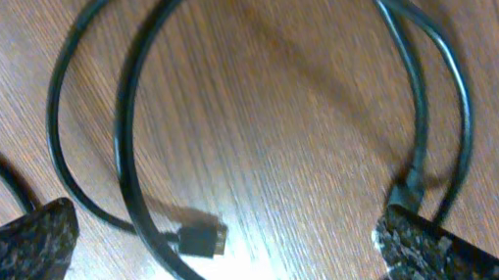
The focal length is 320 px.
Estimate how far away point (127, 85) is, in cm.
16.2
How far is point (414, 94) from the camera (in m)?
0.157
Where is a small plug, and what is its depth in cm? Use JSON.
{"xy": [202, 239], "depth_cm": 18.7}
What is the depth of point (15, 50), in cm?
16.2
